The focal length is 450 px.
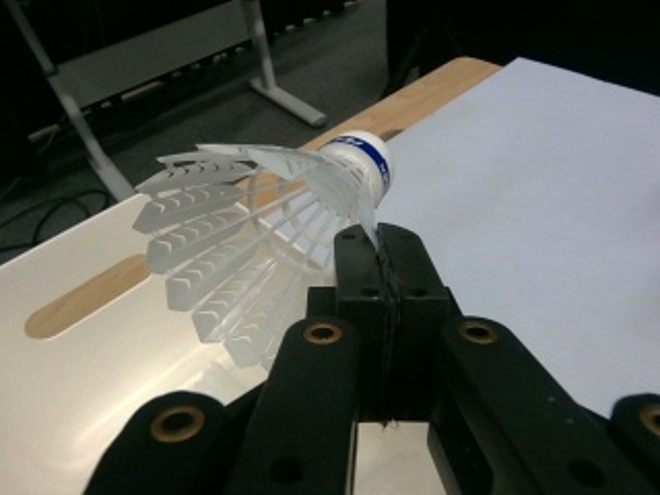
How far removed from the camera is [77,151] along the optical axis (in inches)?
72.73

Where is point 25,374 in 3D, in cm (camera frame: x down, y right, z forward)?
(7.7, -18.4, 27.0)

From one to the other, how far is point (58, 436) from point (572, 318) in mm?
381

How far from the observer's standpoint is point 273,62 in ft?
7.329

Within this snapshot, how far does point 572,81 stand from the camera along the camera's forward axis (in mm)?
596

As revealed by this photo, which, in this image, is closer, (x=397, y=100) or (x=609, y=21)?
(x=397, y=100)

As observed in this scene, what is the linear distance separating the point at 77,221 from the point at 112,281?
1428 millimetres

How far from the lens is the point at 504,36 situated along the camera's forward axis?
132.2 cm

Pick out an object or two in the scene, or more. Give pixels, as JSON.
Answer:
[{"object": "shuttlecock", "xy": [267, 221]}]

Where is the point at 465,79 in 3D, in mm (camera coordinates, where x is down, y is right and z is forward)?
(-253, 203, 670)

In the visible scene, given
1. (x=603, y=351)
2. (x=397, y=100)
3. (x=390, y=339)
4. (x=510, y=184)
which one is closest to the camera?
(x=390, y=339)

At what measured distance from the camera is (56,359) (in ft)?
0.927

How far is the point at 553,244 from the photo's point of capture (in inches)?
15.97

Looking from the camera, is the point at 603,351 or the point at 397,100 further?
the point at 397,100

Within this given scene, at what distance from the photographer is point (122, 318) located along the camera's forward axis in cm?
30.3

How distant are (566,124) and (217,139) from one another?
1484 mm

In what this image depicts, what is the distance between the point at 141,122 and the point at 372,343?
2.119m

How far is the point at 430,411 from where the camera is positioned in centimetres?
8.3
